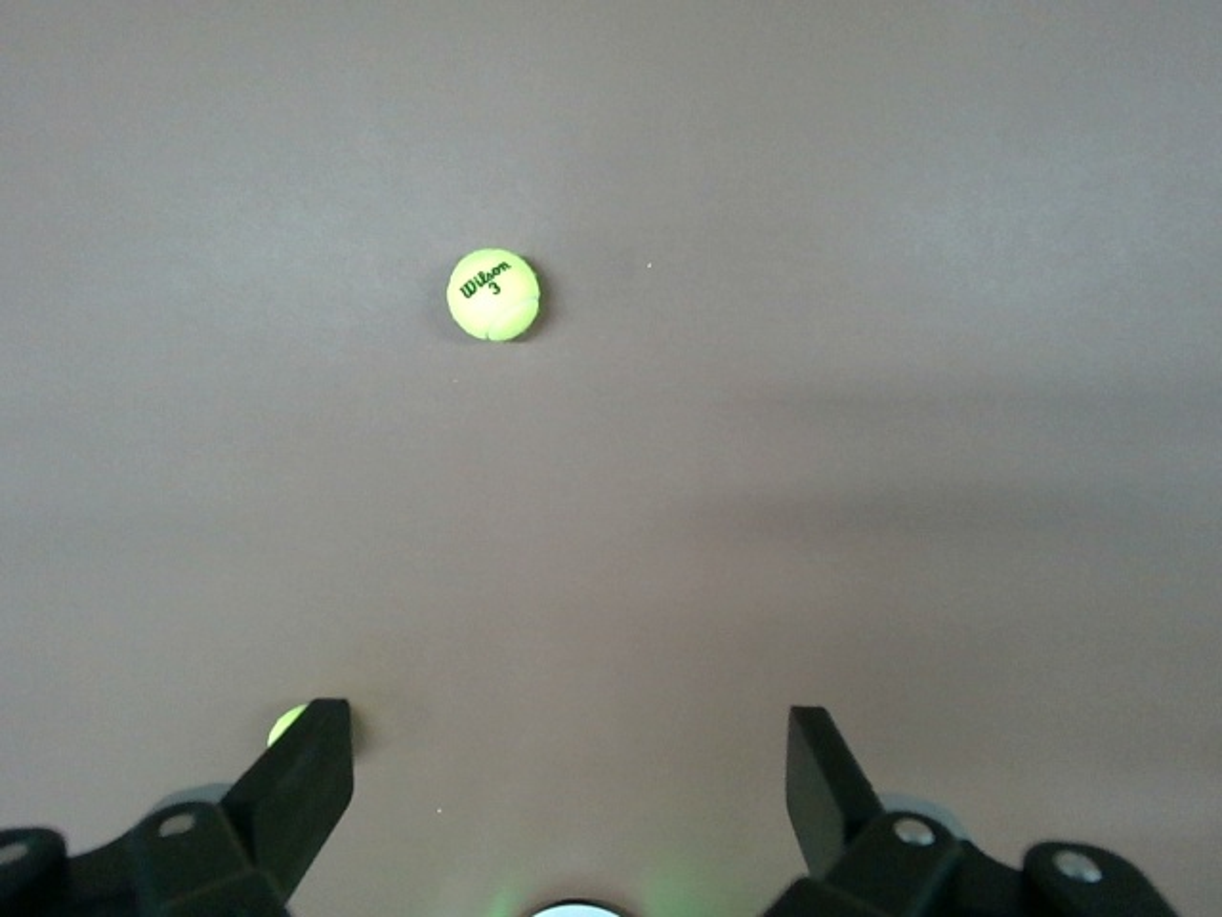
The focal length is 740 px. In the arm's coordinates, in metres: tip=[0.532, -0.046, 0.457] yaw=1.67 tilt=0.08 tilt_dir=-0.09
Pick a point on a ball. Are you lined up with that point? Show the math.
Ball: pixel (493, 285)
Where the gripper would land: (613, 450)
Offset right in the image ≈ -0.081 m
Offset up in the image ≈ 0.132 m
Image right, in the arm's axes = (cos(yaw), sin(yaw)) = (cos(1.67), sin(1.67)) = (-0.099, 0.995)
Image up, in the arm's axes = (-sin(yaw), cos(yaw)) = (-0.995, -0.099)
Move = offset right · image right + offset up · image up = -0.081 · (-0.099, 0.995) + 0.132 · (-0.995, -0.099) = (-0.123, -0.094) m
Goal = tip + move = (0.532, -0.046) + (-0.123, -0.094) = (0.409, -0.140) m
Distance to move = √((-0.123)² + (-0.094)²) = 0.155 m
Lined up (within 0.02 m)? 0.155 ≥ 0.02, so no
